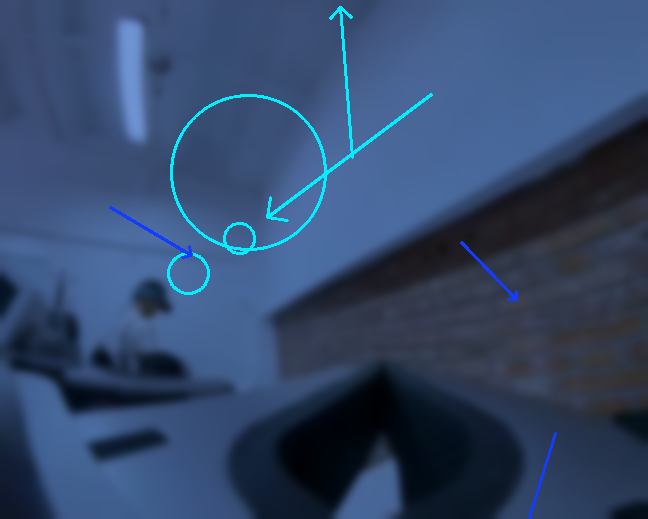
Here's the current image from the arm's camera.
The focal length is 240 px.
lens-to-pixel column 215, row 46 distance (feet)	5.3
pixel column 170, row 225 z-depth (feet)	9.9
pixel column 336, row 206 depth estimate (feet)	4.1
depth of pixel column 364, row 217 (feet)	3.3
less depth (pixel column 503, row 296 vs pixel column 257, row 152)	pixel column 503, row 296
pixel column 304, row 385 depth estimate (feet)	0.3
